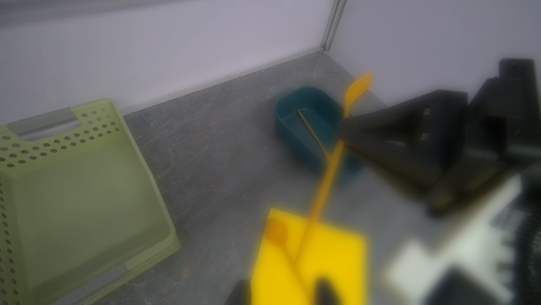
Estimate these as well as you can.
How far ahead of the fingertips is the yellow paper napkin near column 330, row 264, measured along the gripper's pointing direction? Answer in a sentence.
Counting only the direction the gripper points, the yellow paper napkin near column 330, row 264 is ahead of the jaw tips by 20.6 centimetres.
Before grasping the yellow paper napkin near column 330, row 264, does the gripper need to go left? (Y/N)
N.
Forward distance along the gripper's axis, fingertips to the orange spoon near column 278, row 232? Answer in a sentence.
The fingertips would draw level with the orange spoon near column 278, row 232 after a forward move of 22.7 centimetres.
